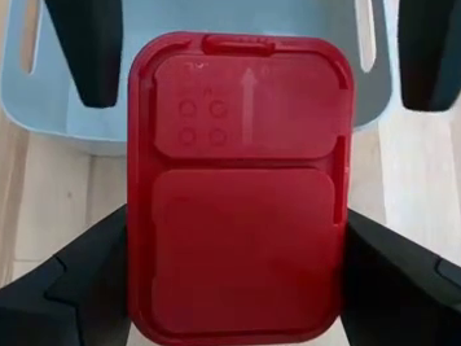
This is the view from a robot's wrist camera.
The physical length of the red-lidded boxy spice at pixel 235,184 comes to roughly 64 millimeters.
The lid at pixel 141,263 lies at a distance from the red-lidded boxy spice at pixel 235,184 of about 24 millimeters.
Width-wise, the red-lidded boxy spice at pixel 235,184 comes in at 45 millimeters.
